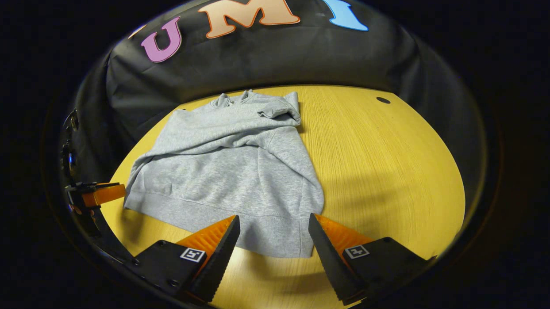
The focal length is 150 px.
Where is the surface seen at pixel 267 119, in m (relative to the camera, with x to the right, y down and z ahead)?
(-0.013, -0.072, 0.251)

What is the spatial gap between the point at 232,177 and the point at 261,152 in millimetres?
65

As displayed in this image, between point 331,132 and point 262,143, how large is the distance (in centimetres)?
13.5

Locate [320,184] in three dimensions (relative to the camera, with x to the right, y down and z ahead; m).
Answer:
(0.061, 0.045, 0.178)

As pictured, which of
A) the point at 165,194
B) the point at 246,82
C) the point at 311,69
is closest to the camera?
the point at 165,194

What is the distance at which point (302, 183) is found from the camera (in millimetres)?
180

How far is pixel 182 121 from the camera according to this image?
0.307m

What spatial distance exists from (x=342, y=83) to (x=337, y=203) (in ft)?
1.783

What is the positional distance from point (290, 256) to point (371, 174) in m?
0.168

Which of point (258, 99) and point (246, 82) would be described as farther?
point (246, 82)

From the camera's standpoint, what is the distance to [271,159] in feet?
0.720

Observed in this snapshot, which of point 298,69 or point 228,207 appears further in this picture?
point 298,69

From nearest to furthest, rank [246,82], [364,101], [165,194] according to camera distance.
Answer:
1. [165,194]
2. [364,101]
3. [246,82]

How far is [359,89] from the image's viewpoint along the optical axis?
439 millimetres

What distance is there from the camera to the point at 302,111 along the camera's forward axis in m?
0.330

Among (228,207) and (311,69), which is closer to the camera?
(228,207)

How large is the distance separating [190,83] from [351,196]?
2.503ft

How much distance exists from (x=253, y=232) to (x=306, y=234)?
0.196 feet

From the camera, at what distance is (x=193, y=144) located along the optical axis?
248 millimetres

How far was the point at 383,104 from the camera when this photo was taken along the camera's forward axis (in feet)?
1.130

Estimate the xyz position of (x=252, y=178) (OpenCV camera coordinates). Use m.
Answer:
(-0.032, 0.039, 0.198)

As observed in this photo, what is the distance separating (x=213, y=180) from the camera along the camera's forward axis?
0.199 m

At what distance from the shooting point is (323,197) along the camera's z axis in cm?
15.9
